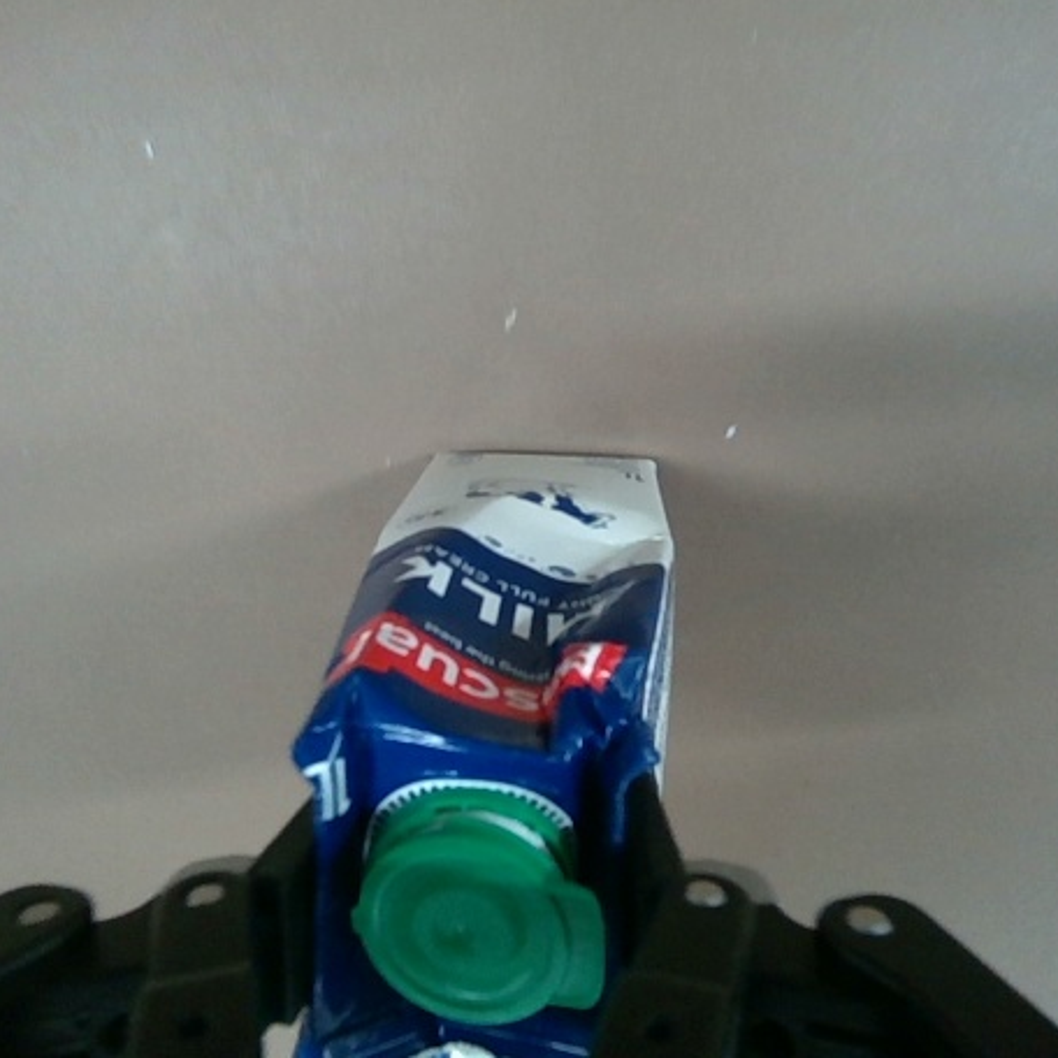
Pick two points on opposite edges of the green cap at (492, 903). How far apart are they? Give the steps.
Actual size ≈ 3.3 cm
Edge pixels: (358, 903), (597, 903)
Size in pixels = 597 - 358 = 239 px
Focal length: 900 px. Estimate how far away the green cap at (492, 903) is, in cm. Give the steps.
Depth = focal length × actual size / size in pixels = 900 × 3.3 / 239 = 12.4 cm
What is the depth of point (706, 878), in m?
0.120
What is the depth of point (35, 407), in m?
0.310
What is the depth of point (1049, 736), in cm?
33.9
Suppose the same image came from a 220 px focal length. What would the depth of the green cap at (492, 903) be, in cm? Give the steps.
Depth = focal length × actual size / size in pixels = 220 × 3.3 / 239 = 3.0 cm
